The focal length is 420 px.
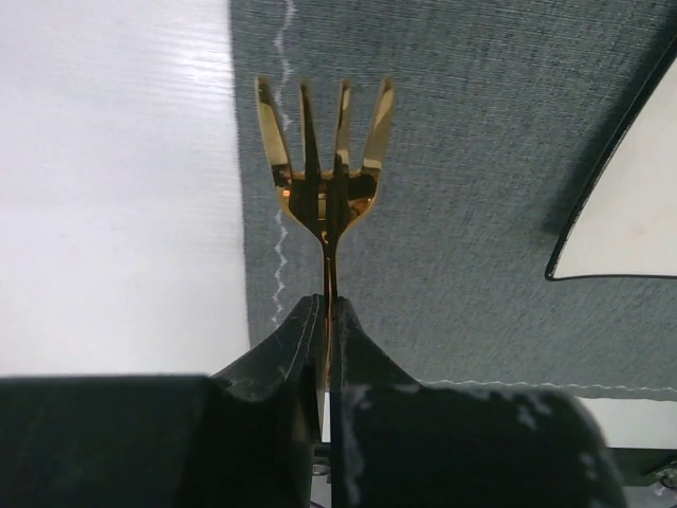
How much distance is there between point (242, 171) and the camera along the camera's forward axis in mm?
197

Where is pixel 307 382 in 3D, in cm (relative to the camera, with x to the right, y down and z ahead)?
(-0.7, 2.4, 7.9)

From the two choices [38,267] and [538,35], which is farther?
[38,267]

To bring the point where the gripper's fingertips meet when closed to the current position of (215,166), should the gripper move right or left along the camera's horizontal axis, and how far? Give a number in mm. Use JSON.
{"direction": "left", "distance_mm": 56}

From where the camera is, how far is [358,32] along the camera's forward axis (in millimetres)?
152

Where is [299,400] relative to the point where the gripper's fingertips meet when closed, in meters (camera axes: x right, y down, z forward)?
(-0.003, 0.007, -0.082)

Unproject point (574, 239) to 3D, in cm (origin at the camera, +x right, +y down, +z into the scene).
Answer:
(11.6, -0.9, 20.6)

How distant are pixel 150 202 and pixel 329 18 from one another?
0.126 meters

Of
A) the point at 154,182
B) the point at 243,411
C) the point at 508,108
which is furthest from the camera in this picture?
the point at 154,182

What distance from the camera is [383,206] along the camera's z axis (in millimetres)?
212

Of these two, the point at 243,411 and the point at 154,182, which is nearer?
the point at 243,411

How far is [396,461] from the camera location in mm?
30

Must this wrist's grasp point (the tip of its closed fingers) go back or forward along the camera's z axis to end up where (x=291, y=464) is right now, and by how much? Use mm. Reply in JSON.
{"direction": "back", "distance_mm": 87}

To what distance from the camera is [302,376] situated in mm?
77

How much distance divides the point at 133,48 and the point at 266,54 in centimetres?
5.0

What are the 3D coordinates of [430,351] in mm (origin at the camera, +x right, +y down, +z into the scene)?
(66, 72, 316)

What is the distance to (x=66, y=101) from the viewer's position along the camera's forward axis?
171 millimetres

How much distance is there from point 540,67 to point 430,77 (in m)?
0.043

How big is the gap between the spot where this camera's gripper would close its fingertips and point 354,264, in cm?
9.6

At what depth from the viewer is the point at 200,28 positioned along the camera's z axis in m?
0.151

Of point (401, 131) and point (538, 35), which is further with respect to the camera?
point (401, 131)

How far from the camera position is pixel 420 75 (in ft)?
0.539

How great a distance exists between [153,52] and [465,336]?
25.5 centimetres

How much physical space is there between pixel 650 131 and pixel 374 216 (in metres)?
0.125

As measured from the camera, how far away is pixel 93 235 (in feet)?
0.745

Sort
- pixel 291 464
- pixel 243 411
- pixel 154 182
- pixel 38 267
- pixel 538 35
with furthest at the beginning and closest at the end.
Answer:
pixel 38 267, pixel 154 182, pixel 538 35, pixel 291 464, pixel 243 411

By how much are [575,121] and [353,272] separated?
13.7 centimetres
